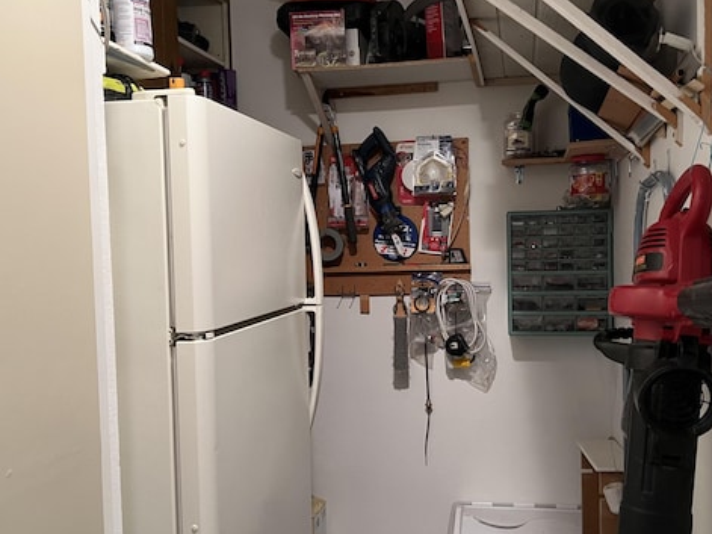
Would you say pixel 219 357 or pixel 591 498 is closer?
pixel 219 357

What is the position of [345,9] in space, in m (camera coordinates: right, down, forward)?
(-0.04, -0.98, 2.34)

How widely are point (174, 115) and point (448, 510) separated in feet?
6.79

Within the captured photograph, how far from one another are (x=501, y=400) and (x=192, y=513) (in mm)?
1586

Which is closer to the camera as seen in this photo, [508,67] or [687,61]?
[687,61]

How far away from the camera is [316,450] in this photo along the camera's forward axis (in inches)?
109

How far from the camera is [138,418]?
1342 millimetres

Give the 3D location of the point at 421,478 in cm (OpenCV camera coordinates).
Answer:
(29, 93, 266)

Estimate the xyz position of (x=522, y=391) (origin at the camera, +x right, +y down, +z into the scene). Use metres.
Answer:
(0.71, 0.53, 2.56)

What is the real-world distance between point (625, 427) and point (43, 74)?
117cm

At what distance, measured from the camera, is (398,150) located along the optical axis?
2.61 metres

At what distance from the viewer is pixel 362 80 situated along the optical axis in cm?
255

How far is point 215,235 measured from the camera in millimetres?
1374

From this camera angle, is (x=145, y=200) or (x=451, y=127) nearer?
(x=145, y=200)

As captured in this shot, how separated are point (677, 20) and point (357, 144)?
146 cm

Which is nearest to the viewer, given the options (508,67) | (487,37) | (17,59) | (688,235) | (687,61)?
(17,59)

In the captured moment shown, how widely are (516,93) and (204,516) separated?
200 centimetres

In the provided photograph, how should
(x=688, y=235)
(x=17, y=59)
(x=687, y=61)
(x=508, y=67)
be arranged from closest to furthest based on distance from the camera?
(x=17, y=59)
(x=688, y=235)
(x=687, y=61)
(x=508, y=67)

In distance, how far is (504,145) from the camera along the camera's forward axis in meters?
2.50

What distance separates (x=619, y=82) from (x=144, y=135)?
1.07 m

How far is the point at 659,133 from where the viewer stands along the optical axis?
160 cm

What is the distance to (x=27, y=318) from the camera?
87cm

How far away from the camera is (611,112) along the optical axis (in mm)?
1737
